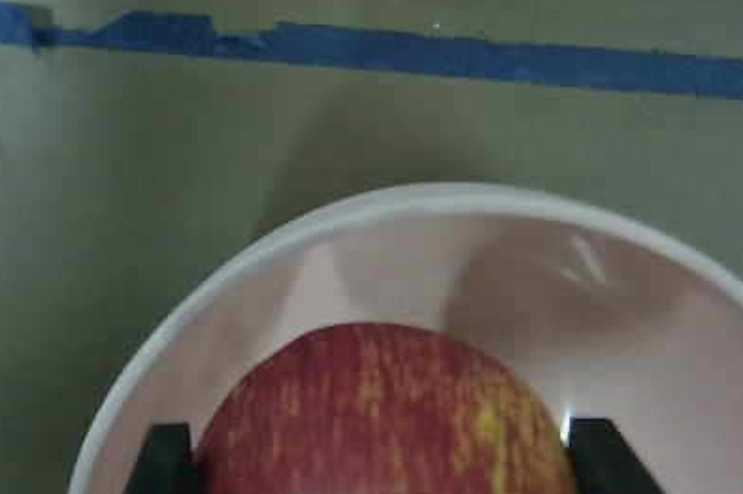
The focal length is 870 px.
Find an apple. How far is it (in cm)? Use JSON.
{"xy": [381, 461], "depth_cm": 12.8}
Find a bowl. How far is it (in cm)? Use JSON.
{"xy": [628, 329], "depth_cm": 20.8}
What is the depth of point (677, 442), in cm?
20.8
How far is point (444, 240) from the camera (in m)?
0.202
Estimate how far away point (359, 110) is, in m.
0.195
